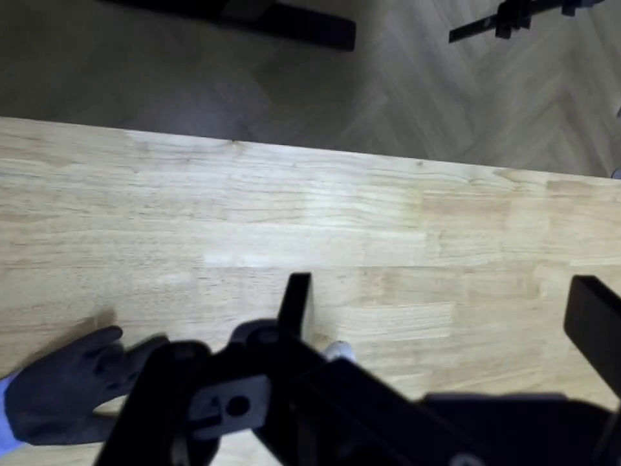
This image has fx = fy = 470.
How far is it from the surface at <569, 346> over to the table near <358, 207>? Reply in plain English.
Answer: The distance is about 0.454 m.
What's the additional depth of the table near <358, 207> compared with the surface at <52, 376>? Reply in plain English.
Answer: Roughly 0.089 m farther from the camera.
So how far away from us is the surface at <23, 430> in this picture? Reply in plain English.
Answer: 0.488 m or so.
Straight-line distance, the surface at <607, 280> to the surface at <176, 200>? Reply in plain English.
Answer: Close to 0.675 m.
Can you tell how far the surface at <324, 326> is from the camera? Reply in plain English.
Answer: Roughly 0.589 m.
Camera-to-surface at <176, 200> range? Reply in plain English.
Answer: It's 0.506 m away.
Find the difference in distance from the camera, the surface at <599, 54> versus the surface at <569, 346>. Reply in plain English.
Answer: 1.024 m.
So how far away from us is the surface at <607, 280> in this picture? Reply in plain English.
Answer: Somewhere near 0.738 m.
